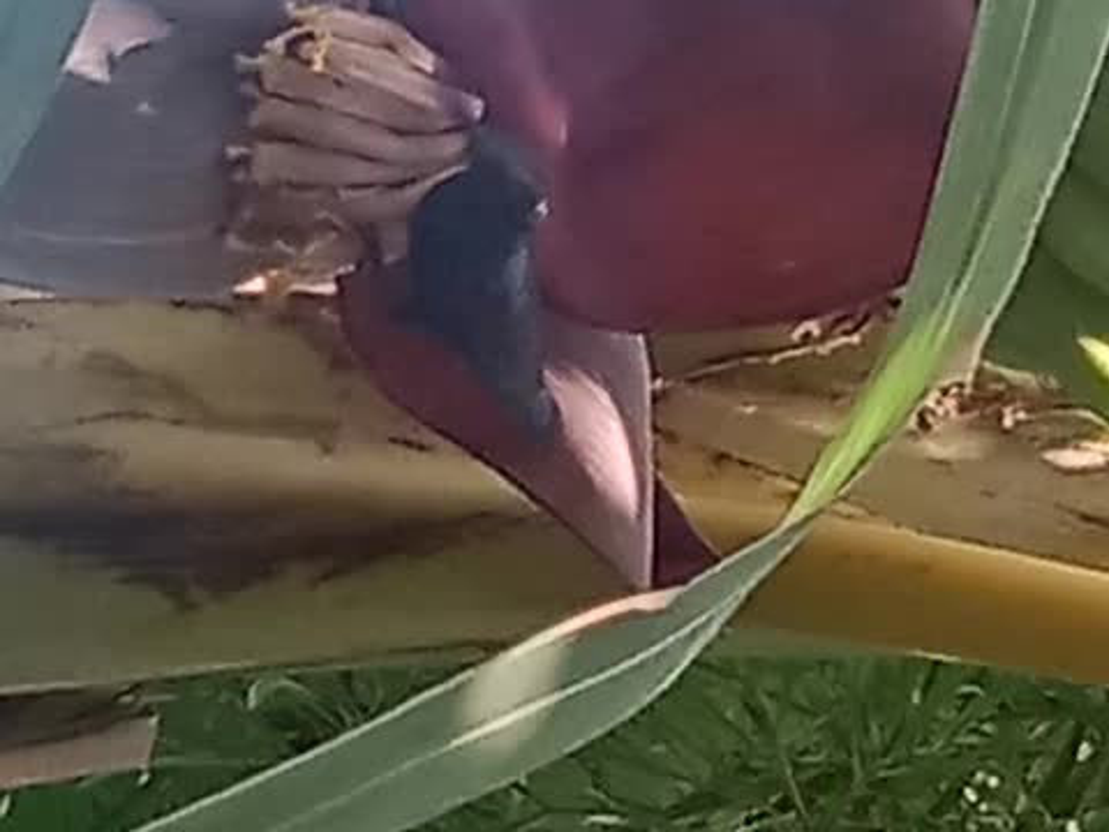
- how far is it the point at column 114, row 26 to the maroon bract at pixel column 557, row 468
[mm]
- My estimate is 220 mm.
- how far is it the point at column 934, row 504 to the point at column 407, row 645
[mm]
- My estimate is 217 mm.
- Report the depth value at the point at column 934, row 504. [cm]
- I'd estimate 167.6 cm.
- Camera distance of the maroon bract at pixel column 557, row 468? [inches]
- The maroon bract at pixel column 557, row 468 sits about 57.5 in away.
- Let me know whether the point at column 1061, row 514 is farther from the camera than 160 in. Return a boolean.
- false
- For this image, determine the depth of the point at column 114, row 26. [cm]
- That's 135.5 cm.
